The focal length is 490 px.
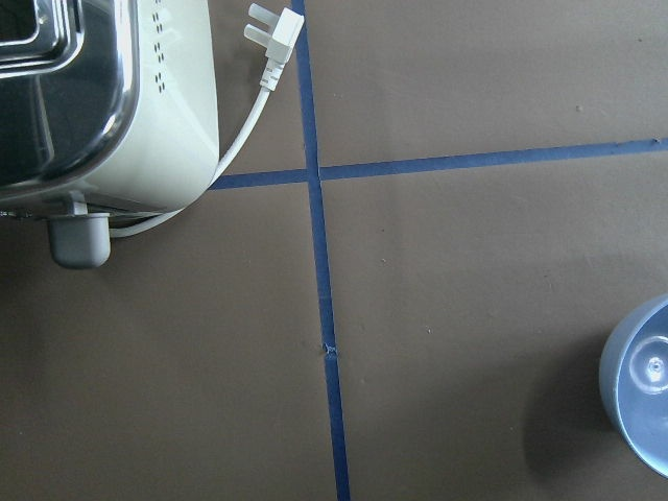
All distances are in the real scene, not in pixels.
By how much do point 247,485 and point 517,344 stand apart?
0.230m

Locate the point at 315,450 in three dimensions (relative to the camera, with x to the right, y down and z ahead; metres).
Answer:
(-0.014, 0.149, 0.366)

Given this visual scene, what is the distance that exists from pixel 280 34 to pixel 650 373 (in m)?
0.364

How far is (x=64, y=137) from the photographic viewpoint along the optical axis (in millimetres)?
183

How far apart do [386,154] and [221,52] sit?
0.471 feet

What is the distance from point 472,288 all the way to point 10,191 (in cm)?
29.7

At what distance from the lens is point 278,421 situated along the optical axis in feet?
1.198

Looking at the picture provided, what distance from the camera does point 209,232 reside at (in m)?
0.362

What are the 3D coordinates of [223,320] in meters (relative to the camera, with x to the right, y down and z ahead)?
(-0.083, 0.051, 0.363)

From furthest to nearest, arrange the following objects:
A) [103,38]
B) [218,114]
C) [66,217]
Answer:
[218,114]
[66,217]
[103,38]

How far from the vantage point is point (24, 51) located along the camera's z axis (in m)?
0.178

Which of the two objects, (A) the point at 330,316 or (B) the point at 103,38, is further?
(A) the point at 330,316

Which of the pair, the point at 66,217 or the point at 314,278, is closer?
the point at 66,217

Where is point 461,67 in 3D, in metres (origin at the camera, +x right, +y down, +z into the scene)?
(0.096, -0.140, 0.366)

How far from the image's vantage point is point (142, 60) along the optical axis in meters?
0.198

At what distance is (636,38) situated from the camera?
369 mm

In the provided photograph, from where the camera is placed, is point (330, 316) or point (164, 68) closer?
point (164, 68)

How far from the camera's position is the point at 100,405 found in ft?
1.184

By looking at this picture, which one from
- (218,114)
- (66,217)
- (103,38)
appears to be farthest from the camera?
(218,114)

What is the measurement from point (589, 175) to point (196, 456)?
1.197 ft

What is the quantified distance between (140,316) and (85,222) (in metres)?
0.153

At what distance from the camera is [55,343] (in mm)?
359

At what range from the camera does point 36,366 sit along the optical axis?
0.359 meters
